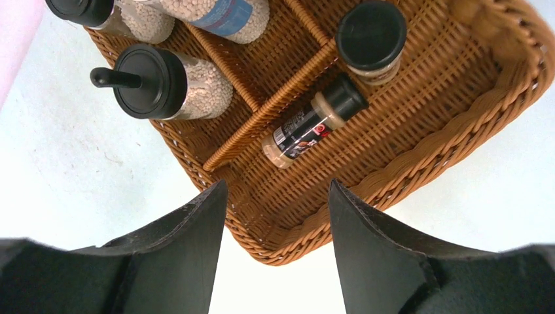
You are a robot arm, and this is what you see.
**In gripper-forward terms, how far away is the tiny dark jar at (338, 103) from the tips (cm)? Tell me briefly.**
Still 11.0 cm.

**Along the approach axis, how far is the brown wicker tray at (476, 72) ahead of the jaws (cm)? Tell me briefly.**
Something like 12.1 cm.

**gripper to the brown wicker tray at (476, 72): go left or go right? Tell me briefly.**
Right, judging by the image.

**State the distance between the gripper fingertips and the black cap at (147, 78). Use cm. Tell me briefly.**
15.5 cm away.

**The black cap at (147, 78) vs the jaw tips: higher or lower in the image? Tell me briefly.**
In the image, the black cap at (147, 78) appears higher than the jaw tips.

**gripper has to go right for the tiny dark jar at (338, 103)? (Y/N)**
Y

